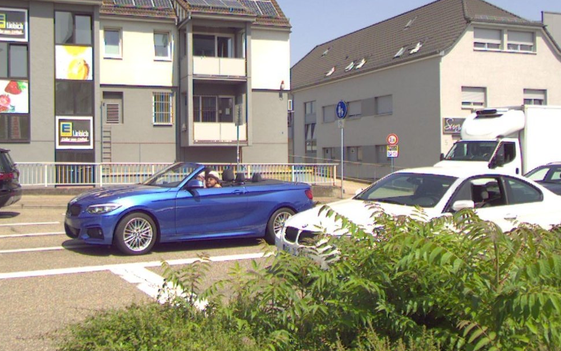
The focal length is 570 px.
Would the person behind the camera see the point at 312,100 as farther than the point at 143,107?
Yes

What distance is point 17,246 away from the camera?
314 inches

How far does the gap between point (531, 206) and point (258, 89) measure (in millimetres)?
23226

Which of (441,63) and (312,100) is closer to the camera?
(441,63)

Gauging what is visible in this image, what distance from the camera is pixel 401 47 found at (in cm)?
3946

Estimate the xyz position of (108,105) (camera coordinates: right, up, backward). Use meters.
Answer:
(-8.48, 3.27, -26.86)

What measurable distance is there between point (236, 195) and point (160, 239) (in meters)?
1.41

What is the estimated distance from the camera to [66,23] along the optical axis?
27857 millimetres

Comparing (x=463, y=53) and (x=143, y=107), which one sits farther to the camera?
(x=463, y=53)

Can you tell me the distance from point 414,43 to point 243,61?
15223 mm

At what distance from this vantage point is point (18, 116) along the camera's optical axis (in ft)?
81.1

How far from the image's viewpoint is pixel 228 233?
10.0 m

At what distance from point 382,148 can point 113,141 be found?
2014 cm

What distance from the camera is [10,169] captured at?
1213 cm

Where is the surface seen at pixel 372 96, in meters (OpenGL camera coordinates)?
(6.25, 5.36, -41.14)

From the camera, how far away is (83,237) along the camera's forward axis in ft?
29.8

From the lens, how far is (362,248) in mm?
4550

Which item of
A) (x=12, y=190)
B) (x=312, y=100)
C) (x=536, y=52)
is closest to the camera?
(x=12, y=190)

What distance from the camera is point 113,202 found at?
8.21 meters

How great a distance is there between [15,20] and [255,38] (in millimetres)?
12433

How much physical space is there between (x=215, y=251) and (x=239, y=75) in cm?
2097

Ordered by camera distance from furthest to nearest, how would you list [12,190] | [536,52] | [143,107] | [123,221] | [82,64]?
[536,52]
[143,107]
[82,64]
[12,190]
[123,221]

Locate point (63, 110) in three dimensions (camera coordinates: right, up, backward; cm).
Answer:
(-942, 270, -2346)
